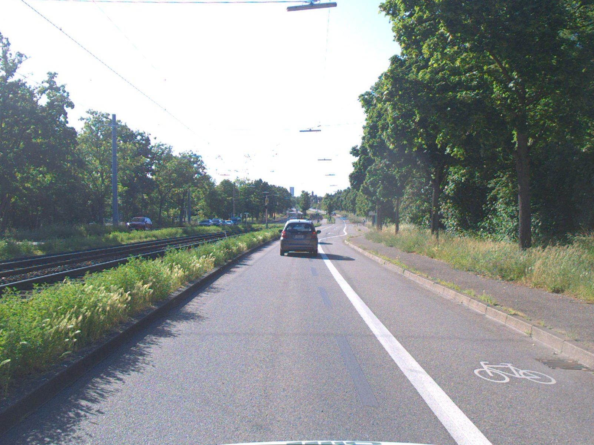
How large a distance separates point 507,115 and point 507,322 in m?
6.47

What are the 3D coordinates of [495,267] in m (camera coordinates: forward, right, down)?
(15.68, 5.19, 1.13)

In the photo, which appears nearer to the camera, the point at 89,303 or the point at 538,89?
the point at 89,303

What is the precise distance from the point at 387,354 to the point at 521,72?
968 cm

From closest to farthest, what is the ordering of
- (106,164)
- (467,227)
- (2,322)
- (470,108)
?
(2,322)
(470,108)
(467,227)
(106,164)

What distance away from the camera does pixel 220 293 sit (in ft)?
40.6

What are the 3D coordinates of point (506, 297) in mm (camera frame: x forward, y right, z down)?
(11286, 3953, 1359)

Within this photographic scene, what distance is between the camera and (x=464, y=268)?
58.4 ft

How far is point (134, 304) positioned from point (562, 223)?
20.8 meters

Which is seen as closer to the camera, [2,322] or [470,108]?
[2,322]

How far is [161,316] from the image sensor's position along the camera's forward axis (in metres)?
9.41

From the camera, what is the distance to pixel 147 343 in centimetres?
738

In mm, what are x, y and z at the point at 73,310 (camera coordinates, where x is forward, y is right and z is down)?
(6713, -2491, 933)

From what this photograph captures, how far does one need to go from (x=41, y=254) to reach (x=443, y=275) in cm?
1553

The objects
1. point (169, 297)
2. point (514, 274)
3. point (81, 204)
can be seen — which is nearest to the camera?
point (169, 297)

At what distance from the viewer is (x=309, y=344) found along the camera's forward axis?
7425mm

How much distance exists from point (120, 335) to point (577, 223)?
21.2 m

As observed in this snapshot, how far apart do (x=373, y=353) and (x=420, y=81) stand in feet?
31.7

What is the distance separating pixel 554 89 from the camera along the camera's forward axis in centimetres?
1500

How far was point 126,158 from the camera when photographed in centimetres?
7185

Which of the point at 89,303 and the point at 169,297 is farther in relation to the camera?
the point at 169,297

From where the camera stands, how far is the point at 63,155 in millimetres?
35643

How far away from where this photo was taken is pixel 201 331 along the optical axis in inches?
323
